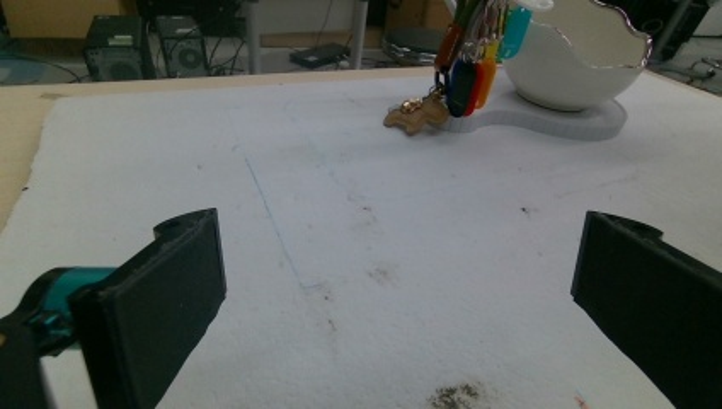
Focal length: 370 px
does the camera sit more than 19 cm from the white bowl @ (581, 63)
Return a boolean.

true

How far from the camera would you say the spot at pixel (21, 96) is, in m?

0.345 m, roughly.

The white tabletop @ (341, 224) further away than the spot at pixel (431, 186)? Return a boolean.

false

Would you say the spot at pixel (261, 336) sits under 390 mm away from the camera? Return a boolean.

true

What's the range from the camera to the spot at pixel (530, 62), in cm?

It's about 35.8 cm away.

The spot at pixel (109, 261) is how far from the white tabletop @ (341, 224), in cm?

Roughly 12.6 cm in a straight line.

